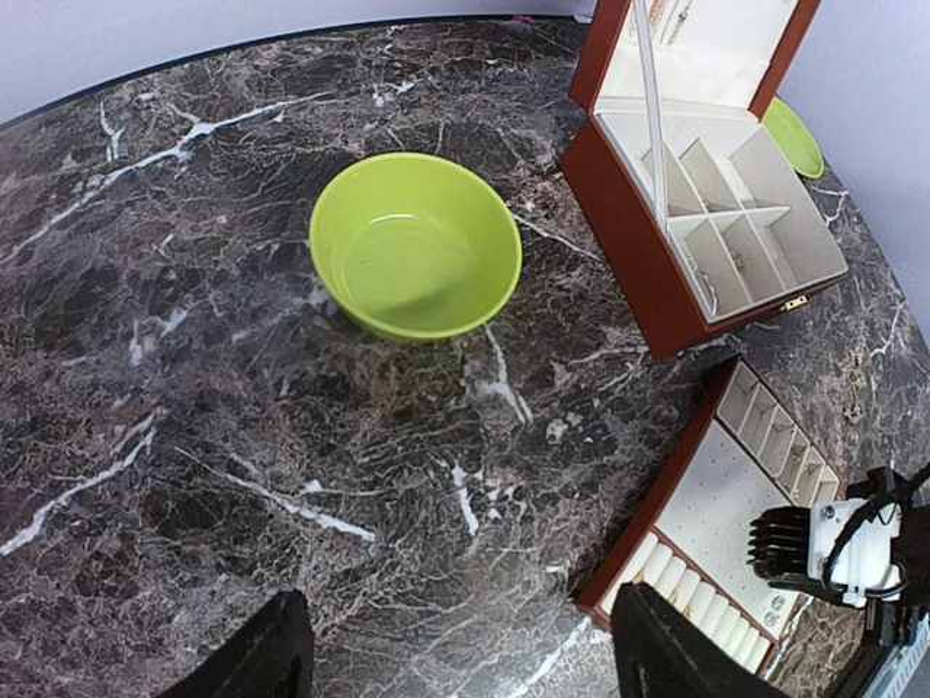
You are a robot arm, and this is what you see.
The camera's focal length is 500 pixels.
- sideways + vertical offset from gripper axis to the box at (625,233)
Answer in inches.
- It's 4.5 inches to the right and 1.2 inches up.
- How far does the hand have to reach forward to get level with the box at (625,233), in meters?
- Estimated 0.265 meters.
